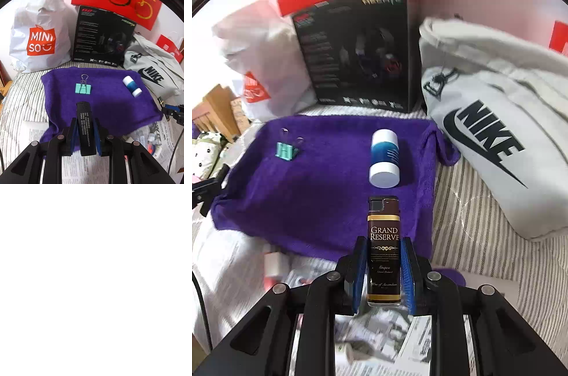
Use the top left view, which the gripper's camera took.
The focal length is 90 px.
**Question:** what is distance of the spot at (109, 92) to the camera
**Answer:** Maybe 0.272 metres.

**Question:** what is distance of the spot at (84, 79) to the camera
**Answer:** Maybe 0.279 metres.

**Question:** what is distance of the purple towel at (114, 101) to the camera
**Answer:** Maybe 0.255 metres.

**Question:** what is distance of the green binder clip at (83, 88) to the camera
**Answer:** Maybe 0.242 metres.

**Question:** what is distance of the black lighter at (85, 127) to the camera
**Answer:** Maybe 0.108 metres.

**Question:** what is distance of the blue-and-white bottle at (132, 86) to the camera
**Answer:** Maybe 0.279 metres.

